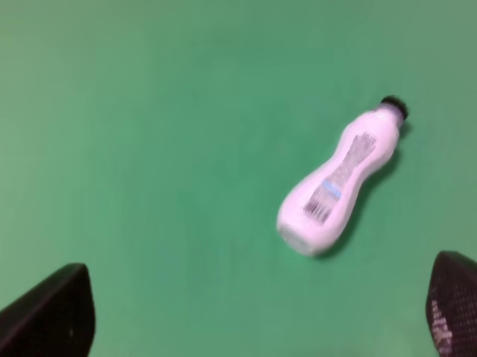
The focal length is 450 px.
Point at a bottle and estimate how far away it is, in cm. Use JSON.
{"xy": [315, 211], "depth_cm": 32.3}
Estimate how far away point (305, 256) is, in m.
0.346
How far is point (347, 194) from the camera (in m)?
0.331
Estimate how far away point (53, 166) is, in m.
0.360
